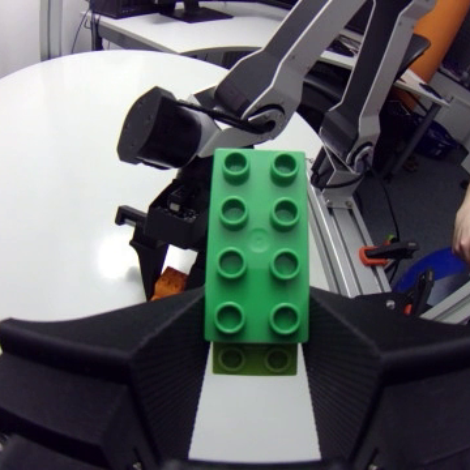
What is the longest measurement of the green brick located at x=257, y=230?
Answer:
about 6.4 cm
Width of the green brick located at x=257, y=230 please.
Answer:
about 3.2 cm
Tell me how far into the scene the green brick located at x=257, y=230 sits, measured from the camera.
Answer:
about 9.5 cm
